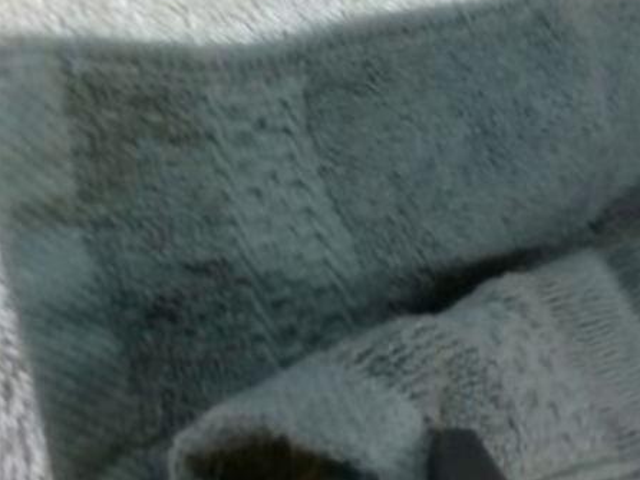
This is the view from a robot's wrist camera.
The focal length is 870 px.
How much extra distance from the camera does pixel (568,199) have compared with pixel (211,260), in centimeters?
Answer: 4.4 cm
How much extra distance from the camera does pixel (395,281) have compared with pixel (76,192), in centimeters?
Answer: 2.6 cm
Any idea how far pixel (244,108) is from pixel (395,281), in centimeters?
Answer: 3.5 cm
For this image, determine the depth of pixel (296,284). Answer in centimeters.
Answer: 12.3 cm
